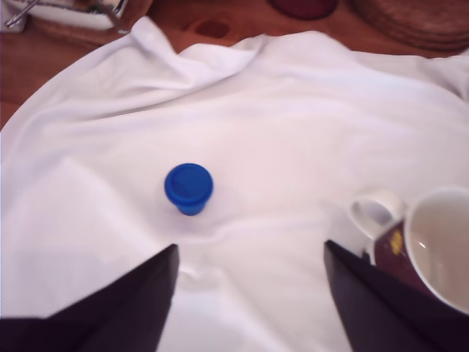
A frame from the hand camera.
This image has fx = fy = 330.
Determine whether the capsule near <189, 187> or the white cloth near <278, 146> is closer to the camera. The capsule is the nearer one.
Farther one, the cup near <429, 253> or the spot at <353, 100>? the spot at <353, 100>
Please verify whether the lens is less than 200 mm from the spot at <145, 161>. no
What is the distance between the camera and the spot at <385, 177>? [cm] About 32.6 cm from the camera.
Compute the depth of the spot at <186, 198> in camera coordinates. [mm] About 263 mm.
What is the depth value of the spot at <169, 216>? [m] Maybe 0.289 m.
